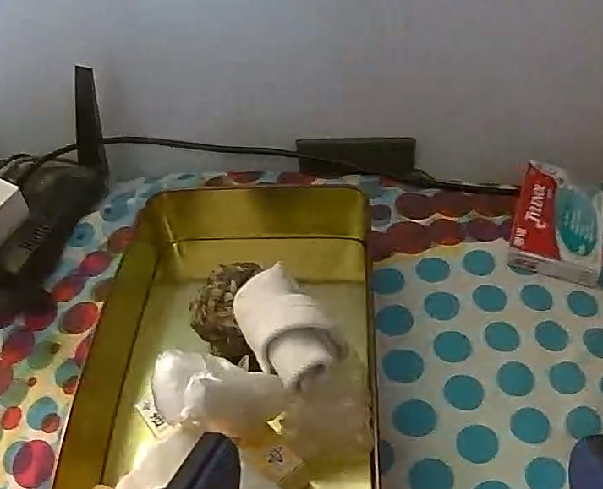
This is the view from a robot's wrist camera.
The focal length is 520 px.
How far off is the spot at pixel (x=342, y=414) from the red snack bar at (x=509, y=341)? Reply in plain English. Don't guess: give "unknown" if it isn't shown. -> unknown
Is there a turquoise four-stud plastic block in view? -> No
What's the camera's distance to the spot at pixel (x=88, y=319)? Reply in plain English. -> Somewhere near 347mm.
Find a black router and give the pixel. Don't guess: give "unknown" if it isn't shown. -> (x=23, y=228)
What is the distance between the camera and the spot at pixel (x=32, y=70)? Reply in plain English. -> Somewhere near 409mm.
